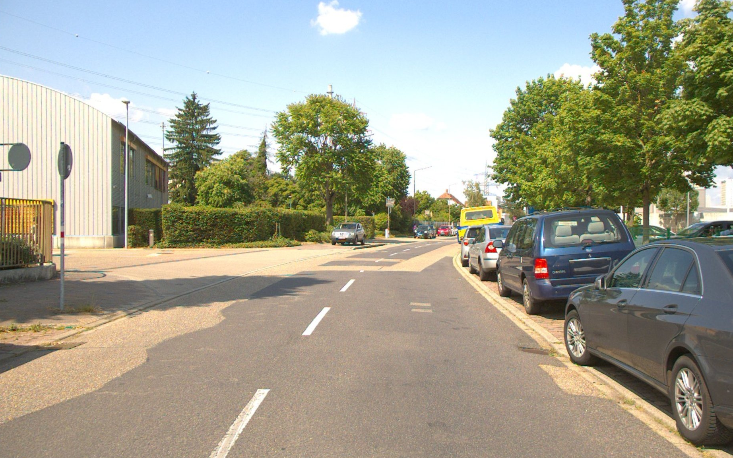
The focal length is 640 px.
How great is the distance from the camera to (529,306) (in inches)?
458

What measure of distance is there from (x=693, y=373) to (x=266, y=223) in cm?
3964

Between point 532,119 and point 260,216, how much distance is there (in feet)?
72.7

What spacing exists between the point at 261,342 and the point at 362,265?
14.7 m

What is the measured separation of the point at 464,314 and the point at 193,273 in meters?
10.3

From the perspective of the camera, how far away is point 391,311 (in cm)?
1080

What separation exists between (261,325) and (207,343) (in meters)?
1.48

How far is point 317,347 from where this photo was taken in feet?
25.6

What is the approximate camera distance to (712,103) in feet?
42.8

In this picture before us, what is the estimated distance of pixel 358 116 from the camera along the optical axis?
181 feet

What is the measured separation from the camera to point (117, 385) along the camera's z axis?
599 centimetres

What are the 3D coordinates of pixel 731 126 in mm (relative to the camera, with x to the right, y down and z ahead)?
(7020, -1880, 12276)

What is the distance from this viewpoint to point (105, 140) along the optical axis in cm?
3764

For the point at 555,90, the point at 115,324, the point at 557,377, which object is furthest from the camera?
the point at 555,90

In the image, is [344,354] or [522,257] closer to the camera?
[344,354]

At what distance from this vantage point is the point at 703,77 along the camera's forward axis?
44.8ft

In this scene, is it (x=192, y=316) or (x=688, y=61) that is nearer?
(x=192, y=316)

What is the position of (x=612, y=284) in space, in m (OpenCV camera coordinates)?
(2.57, 0.56, 6.70)

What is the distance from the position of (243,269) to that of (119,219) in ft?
74.5

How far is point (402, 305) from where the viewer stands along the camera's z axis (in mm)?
11682

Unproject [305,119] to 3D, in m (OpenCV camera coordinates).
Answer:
(-4.93, -8.46, 51.99)

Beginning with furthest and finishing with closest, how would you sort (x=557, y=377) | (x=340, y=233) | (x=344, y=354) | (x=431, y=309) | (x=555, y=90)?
(x=555, y=90)
(x=340, y=233)
(x=431, y=309)
(x=344, y=354)
(x=557, y=377)

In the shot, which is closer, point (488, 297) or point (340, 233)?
point (488, 297)
